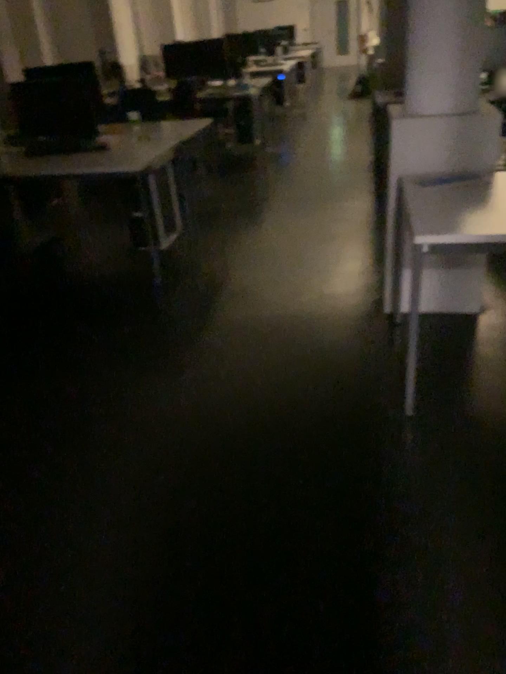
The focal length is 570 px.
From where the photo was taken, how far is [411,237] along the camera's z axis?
1970 millimetres

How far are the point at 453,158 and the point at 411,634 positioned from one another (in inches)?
77.5

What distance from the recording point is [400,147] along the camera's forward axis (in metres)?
2.62

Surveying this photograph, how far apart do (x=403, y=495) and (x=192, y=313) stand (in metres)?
1.69

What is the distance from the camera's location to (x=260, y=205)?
4.86 metres

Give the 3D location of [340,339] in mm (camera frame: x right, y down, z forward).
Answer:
(430, 49, 2777)

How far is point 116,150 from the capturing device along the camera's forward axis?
12.5 ft

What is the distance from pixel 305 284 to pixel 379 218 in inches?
47.9

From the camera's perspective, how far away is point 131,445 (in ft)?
7.18

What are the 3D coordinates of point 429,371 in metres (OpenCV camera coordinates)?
(0.76, 0.18, 2.43)

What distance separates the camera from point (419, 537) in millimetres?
1688

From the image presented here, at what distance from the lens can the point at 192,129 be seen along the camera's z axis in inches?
174

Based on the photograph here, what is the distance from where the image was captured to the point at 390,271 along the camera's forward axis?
3258 millimetres

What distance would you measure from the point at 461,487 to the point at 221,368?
1174mm

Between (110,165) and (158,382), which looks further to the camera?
(110,165)

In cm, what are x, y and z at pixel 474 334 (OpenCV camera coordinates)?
(104, 2, 265)

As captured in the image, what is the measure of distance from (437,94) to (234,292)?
1.51m

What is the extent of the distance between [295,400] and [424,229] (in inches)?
34.2

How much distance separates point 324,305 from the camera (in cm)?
312
